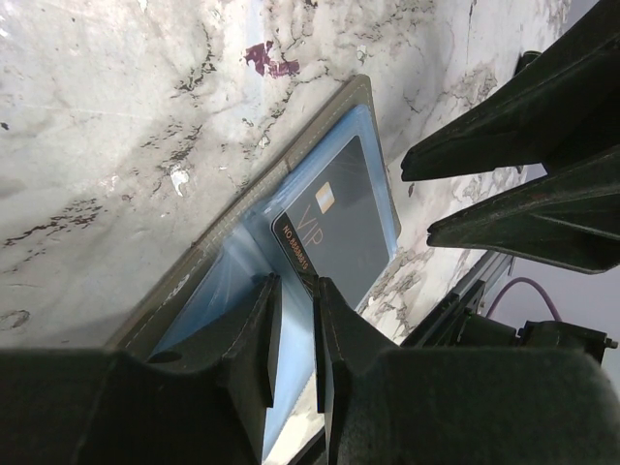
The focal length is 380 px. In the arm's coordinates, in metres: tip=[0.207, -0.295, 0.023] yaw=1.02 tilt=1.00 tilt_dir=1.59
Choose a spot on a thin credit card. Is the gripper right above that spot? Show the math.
Thin credit card: at (327, 232)
Going straight down, the gripper lands at: (290, 283)
Offset right in the image ≈ 0.020 m
Offset up in the image ≈ 0.016 m
Image right, in the arm's axes = (cos(yaw), sin(yaw)) = (cos(1.02), sin(1.02)) = (0.523, 0.852)
Image up, in the arm's axes = (-sin(yaw), cos(yaw)) = (-0.852, 0.523)
Move = offset right × image right + offset up × image up = 0.020 × (0.523, 0.852) + 0.016 × (-0.852, 0.523) = (-0.003, 0.025) m
Target = tip + move = (0.207, -0.295) + (-0.003, 0.025) = (0.204, -0.270) m
Length of the move = √((-0.003)² + 0.025²) = 0.025 m
Lined up (within 0.02 m)? 0.025 ≥ 0.02, so no
